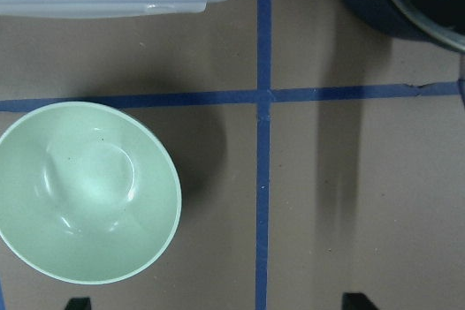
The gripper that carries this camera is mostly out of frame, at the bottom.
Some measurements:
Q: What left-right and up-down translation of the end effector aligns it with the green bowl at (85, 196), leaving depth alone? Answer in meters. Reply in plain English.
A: The alignment correction needed for the green bowl in the end effector's frame is 0.09 meters left and 0.01 meters up.
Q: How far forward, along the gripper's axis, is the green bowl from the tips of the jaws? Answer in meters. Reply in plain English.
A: The approach depth from the fingertips to the green bowl is about 0.17 meters.
